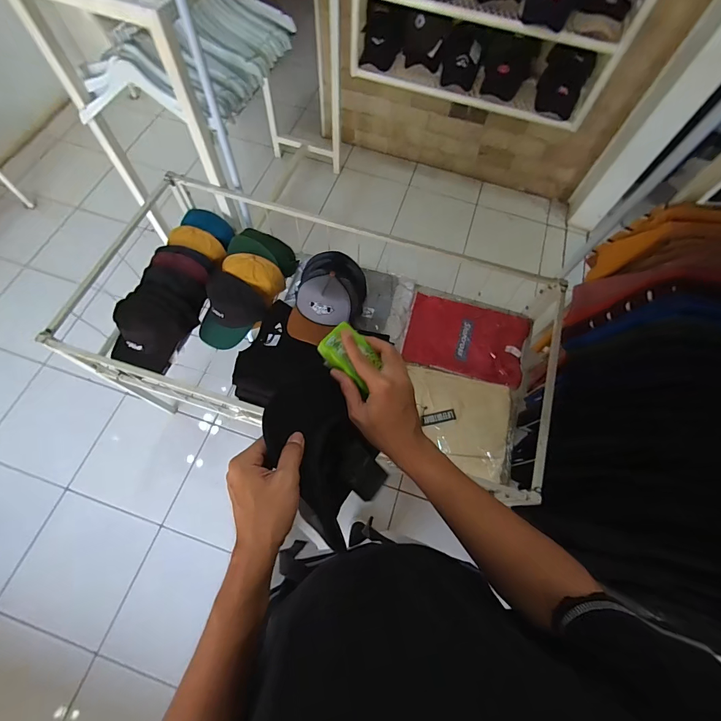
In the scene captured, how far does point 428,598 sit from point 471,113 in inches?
82.27

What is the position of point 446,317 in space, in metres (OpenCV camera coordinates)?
(0.273, -0.135, 1.138)

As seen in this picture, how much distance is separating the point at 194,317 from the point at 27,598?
46.84 inches

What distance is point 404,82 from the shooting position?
1.544m

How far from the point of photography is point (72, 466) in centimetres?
141.4

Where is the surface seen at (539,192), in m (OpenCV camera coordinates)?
(0.988, -0.924, 1.978)

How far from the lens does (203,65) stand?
0.778 m

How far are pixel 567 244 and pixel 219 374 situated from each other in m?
1.836

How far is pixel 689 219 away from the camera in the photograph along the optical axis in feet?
2.760

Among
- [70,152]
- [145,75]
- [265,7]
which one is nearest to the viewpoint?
[145,75]

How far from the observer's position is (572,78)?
138.1 cm

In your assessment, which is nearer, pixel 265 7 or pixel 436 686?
pixel 436 686

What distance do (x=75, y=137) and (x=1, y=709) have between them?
2448 mm

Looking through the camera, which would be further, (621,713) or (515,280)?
(515,280)

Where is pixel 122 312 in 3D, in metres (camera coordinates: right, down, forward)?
(-0.665, -0.133, 1.005)

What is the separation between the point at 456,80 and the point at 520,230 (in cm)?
82.1

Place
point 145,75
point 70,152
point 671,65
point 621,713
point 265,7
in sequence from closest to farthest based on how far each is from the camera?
1. point 621,713
2. point 145,75
3. point 265,7
4. point 671,65
5. point 70,152

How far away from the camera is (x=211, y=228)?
1.158 metres

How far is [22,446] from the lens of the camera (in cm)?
143.5

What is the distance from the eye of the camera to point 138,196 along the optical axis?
119.9 centimetres

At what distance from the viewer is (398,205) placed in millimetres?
2035

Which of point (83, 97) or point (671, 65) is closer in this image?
point (83, 97)

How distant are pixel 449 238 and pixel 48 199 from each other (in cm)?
216.2
